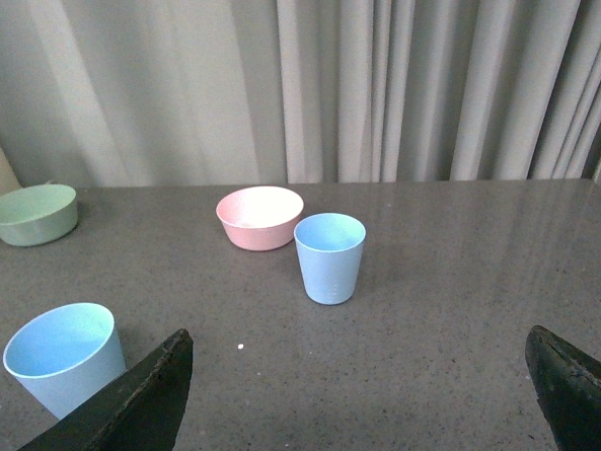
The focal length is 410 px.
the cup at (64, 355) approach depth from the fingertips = 177 millimetres.
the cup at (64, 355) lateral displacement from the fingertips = Left: 234 millimetres.
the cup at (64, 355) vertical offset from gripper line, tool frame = Down: 184 millimetres.
